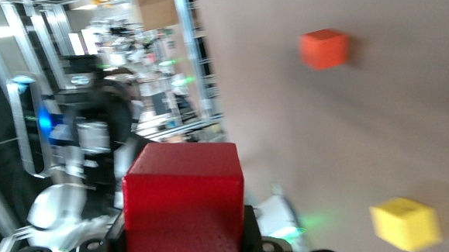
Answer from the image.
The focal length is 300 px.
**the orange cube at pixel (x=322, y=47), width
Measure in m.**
approx. 0.073 m

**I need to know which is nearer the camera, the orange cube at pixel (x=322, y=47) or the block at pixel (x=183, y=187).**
the block

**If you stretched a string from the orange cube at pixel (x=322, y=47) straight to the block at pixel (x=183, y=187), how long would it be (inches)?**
approx. 16.1 in

